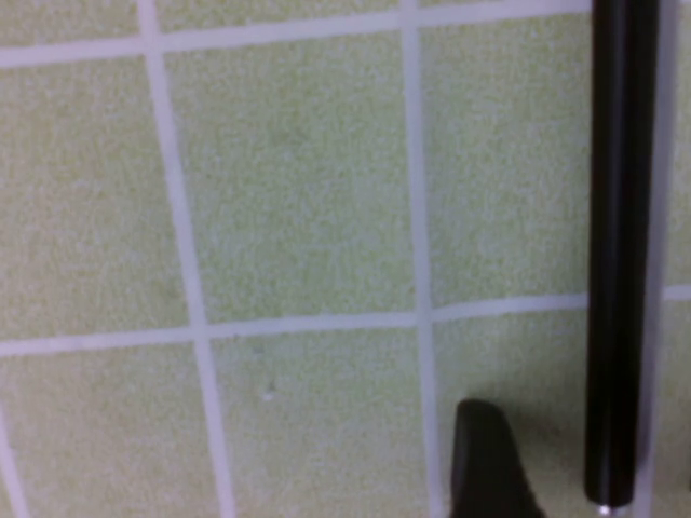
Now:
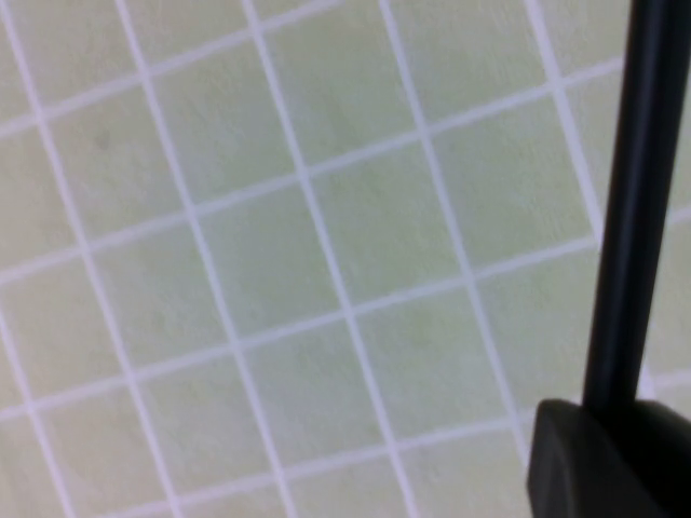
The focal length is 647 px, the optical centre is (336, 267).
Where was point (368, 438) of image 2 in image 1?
[153, 299]
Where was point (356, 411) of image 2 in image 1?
[138, 246]
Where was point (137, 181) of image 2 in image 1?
out of view
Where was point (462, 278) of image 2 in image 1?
[396, 18]
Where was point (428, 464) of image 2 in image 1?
[255, 359]
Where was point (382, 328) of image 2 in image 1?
[216, 90]
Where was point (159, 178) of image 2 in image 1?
out of view
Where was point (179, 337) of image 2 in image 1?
out of view
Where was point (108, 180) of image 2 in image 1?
out of view
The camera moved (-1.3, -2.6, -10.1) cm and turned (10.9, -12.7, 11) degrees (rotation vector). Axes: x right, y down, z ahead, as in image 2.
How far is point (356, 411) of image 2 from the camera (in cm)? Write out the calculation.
Same point in image 1: (138, 246)
Lens distortion: small
With the camera's turn undone = (138, 246) rotated by (-10.9, 12.7, -11) degrees = (296, 392)
Disparity in x = 296 − 356 = -60 px
Pixels from centre = 296 − 336 = -40 px
Depth = (focal length × move right − pixels from centre × move ahead) / disparity = (647 × (-1.3) − (-40) × (-10.1)) / (-60) = (-841.1 − 404) / (-60) = -1245.1 / (-60) = 20.8 cm
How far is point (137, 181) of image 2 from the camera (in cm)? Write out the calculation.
Same point in image 1: out of view, so can't triangulate
Depth ≈ 21.7 cm
